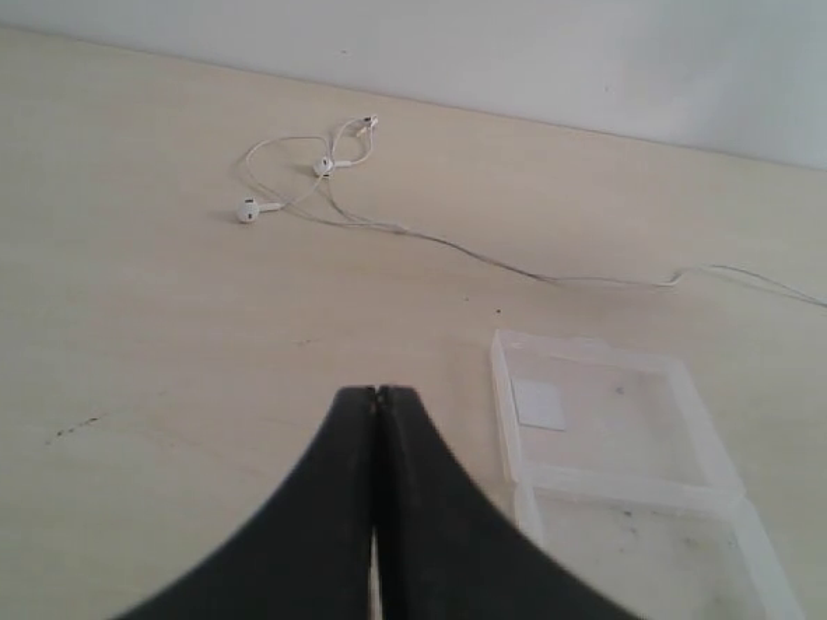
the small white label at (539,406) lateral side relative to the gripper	right
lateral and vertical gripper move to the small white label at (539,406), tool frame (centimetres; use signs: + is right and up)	9.0, -14.5
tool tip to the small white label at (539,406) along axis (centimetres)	23.2
